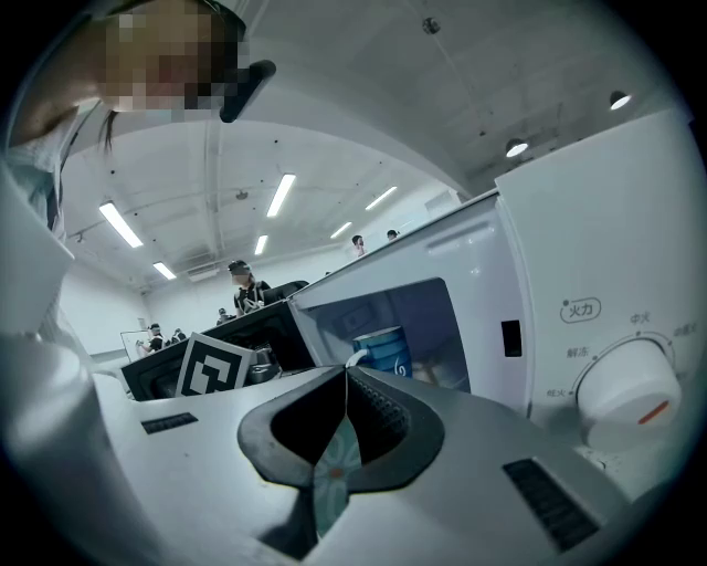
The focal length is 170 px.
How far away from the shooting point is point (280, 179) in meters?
3.12

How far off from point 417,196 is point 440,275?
219.83 inches

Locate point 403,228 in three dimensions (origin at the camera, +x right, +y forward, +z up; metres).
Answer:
(1.626, 4.989, 1.714)

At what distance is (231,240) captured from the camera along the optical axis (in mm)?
4334

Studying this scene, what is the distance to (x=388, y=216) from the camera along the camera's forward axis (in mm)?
5200

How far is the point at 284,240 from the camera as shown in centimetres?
548.9

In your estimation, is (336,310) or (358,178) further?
(358,178)

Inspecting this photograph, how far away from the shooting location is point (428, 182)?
4.32 metres

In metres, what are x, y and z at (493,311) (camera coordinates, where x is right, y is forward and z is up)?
(0.073, 0.071, -0.015)

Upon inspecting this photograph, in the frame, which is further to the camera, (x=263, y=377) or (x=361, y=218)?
(x=361, y=218)

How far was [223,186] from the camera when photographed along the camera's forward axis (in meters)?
2.47

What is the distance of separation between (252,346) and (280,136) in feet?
10.54

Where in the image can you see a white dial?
[624,392]

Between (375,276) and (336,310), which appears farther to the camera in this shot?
(336,310)

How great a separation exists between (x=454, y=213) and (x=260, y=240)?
14.900 feet

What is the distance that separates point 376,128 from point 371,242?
4.37m

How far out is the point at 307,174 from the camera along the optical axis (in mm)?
3333

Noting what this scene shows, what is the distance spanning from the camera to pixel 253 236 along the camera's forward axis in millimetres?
4683
